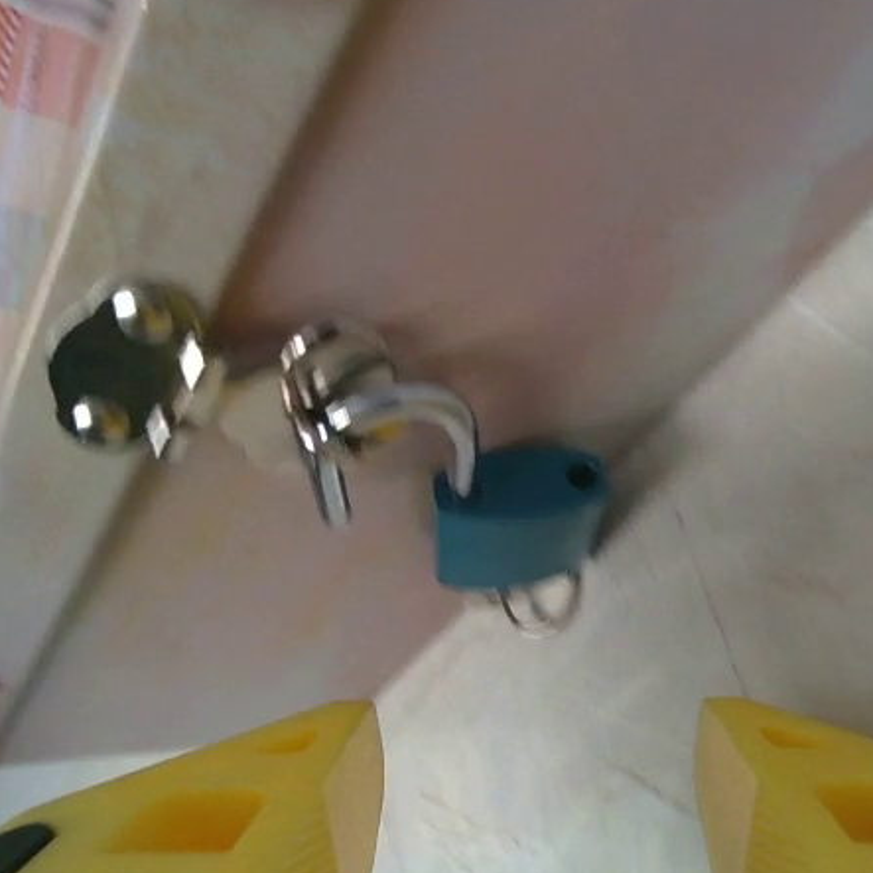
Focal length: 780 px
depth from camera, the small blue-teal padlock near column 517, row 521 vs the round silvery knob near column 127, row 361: farther
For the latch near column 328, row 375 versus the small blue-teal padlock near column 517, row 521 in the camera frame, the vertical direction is up.
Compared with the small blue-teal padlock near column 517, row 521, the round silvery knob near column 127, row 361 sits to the left in the photo.
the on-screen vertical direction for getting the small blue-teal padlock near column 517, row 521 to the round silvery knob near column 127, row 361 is up
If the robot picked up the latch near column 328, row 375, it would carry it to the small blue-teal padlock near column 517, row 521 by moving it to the right in the frame.
